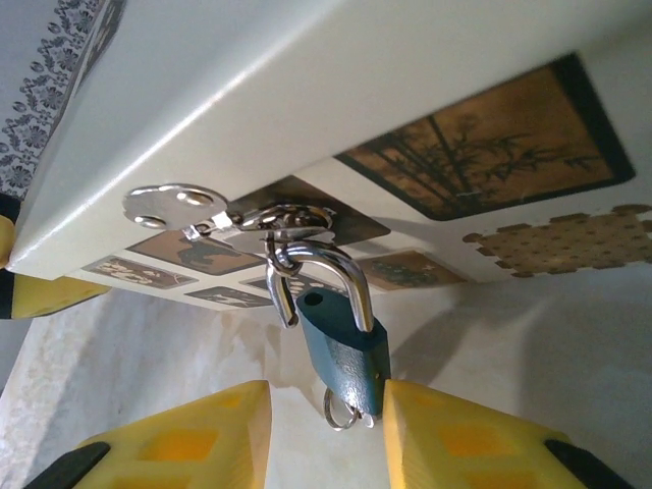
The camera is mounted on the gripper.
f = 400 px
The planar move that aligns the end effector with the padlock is 3 mm to the right and 13 mm up.
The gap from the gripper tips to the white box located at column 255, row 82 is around 73 mm.
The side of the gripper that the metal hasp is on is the left.
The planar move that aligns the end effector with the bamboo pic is 20 mm to the right and 60 mm up.
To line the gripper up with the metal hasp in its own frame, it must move 47 mm up.
